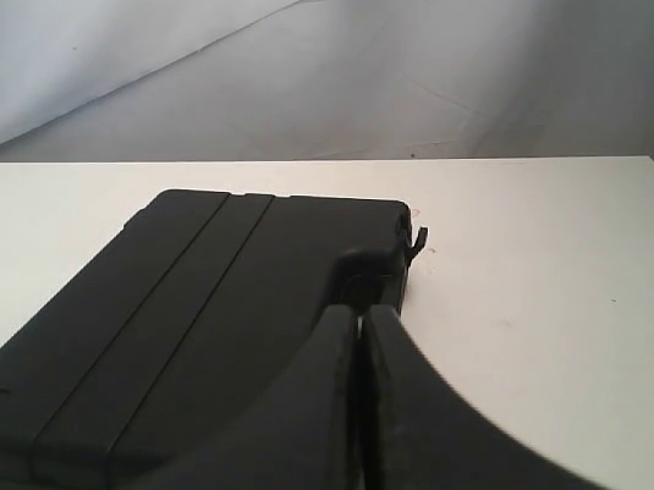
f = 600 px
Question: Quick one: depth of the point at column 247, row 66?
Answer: 94 centimeters, roughly.

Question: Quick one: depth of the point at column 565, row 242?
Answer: 53 centimeters, roughly.

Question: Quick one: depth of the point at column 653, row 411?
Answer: 37 centimeters, roughly.

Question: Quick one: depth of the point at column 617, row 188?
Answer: 62 centimeters, roughly.

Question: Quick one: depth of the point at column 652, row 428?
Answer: 36 centimeters, roughly.

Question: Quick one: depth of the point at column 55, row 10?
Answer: 90 centimeters, roughly.

